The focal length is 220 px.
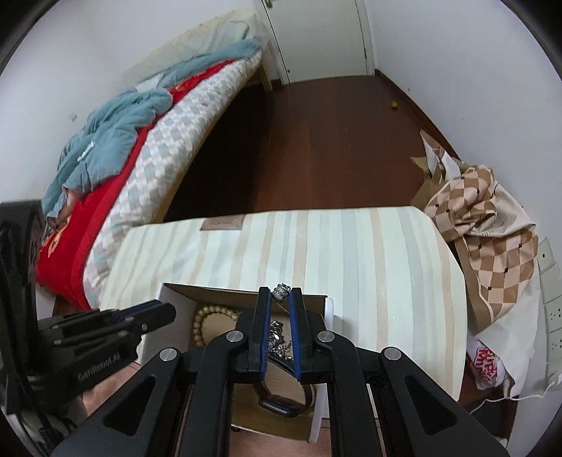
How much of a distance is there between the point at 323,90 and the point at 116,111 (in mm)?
1516

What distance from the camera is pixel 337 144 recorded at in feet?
3.402

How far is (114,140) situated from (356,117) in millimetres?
1278

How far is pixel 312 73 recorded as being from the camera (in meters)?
1.603

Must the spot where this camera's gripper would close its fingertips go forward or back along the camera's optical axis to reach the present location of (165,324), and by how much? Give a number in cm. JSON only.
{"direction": "forward", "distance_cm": 2.2}

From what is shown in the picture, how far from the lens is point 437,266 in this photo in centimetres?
20.0

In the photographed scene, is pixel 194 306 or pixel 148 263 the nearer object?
pixel 194 306

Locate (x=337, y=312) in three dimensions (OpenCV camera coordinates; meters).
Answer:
(0.060, 0.078, 0.214)

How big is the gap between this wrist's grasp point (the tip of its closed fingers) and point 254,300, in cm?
7.3

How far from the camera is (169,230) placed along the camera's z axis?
0.349 meters

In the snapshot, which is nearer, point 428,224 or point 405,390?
point 405,390

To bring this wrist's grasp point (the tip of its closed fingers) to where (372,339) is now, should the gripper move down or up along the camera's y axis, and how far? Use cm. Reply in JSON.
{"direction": "down", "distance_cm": 6.6}

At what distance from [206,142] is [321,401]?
1612mm

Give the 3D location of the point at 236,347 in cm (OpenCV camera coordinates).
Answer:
(-1.5, 3.8, 6.9)

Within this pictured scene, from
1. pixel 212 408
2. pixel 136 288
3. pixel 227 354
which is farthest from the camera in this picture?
pixel 136 288

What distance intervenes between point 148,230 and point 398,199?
0.857 m

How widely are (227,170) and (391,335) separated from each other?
1145mm

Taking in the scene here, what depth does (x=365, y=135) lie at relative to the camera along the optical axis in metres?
1.024

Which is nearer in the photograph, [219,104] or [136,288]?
[136,288]

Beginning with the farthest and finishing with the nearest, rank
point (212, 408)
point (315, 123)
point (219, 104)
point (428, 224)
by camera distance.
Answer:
point (315, 123), point (219, 104), point (428, 224), point (212, 408)

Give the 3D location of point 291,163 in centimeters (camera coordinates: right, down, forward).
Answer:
(5.7, -37.4, 103.7)

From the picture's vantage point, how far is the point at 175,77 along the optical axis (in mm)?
1246

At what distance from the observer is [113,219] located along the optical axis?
15.58 inches

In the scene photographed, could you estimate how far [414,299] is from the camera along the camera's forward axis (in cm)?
19.4

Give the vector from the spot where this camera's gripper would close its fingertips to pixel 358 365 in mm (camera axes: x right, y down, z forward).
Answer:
(23, 3, -73)

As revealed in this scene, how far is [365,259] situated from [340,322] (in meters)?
0.078

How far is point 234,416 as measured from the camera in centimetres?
17.5
